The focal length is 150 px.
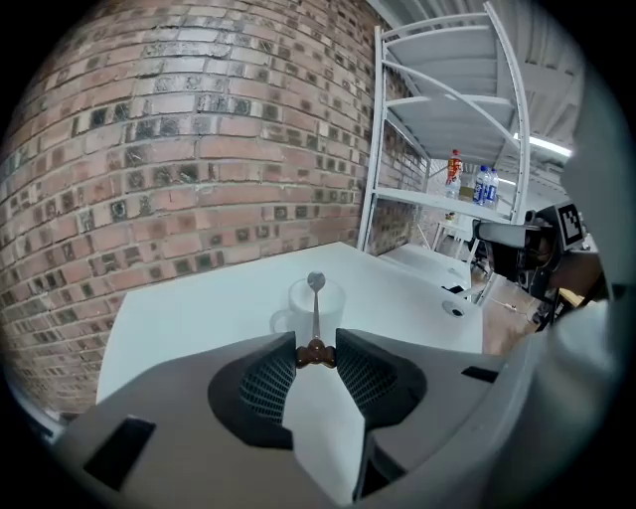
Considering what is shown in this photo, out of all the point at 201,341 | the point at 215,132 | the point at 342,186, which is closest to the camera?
the point at 201,341

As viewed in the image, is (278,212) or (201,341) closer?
(201,341)

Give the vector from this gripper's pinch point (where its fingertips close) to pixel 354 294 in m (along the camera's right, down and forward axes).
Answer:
(0.081, 0.050, 0.245)

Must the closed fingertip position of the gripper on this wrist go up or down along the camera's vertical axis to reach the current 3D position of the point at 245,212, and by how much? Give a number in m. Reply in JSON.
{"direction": "up", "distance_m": 0.171}

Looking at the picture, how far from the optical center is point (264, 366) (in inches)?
2.72

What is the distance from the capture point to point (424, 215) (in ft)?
5.02

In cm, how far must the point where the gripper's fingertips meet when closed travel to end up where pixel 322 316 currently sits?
6.4

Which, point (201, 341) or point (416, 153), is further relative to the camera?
point (416, 153)

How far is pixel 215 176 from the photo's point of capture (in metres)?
0.32

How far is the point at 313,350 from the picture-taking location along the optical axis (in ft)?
0.34

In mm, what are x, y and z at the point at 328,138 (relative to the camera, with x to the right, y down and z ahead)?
(37, -419, 471)

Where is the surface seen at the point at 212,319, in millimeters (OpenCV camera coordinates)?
(-204, 129, 240)

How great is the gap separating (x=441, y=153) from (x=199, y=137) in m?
1.45

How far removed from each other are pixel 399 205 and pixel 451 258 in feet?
2.29

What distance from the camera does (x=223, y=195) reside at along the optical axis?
1.135ft

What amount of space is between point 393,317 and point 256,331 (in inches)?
10.78

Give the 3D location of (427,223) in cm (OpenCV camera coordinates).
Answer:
(150.0, -40.5, 176.8)

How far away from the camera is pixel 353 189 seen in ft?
2.12

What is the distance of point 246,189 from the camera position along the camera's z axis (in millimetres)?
380

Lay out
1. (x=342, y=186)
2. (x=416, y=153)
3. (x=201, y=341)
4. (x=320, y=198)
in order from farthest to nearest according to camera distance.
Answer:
(x=416, y=153)
(x=342, y=186)
(x=320, y=198)
(x=201, y=341)

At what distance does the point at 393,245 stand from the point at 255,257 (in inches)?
43.23

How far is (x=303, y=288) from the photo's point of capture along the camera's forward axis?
0.696 feet

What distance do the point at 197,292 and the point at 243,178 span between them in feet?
1.05

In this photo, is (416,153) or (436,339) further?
(416,153)

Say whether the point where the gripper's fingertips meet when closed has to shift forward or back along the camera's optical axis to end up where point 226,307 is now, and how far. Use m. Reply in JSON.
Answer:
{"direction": "forward", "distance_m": 0.165}

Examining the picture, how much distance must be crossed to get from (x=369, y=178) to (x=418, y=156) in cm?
86.0

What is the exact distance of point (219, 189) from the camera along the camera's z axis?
33.4 cm
